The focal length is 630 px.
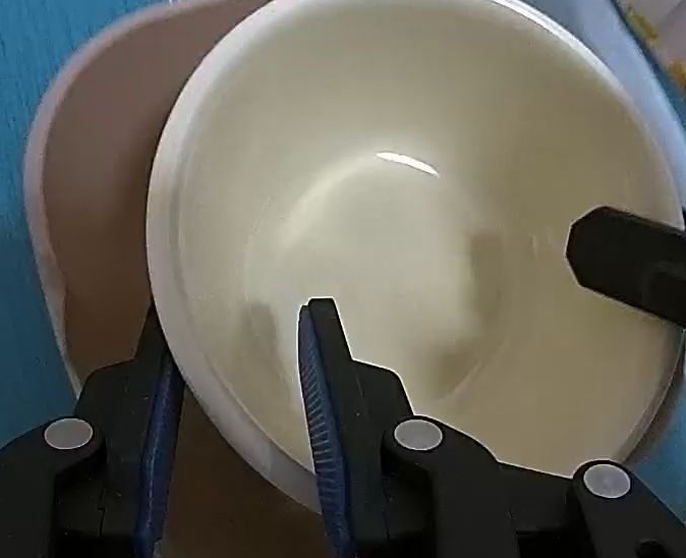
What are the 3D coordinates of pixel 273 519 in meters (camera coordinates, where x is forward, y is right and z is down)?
(0.118, -0.012, 0.048)

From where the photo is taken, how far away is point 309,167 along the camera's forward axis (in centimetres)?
13.4

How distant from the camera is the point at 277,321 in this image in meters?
0.132

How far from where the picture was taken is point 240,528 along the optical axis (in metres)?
0.116

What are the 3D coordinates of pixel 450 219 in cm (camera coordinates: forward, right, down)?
(14.6, 2.5, -1.4)

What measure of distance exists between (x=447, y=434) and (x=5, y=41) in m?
0.172

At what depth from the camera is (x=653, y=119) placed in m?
0.207

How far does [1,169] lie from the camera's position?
0.155 m

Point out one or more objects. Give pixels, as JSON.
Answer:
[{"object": "tan tray", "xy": [101, 167]}]

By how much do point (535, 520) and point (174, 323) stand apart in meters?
0.057

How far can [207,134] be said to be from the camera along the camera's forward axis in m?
0.100

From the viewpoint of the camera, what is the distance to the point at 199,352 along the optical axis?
89 mm

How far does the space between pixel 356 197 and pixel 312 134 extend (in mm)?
19

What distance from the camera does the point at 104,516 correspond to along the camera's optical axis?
0.223 feet

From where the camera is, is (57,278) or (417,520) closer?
(417,520)

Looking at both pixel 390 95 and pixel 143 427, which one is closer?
pixel 143 427

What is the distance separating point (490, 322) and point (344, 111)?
61mm

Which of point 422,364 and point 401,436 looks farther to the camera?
point 422,364
